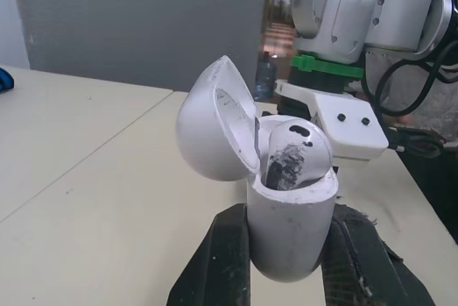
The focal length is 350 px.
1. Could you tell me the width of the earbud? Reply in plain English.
My estimate is 0.5 inches.
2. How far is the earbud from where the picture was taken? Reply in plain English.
2.8 inches or so.
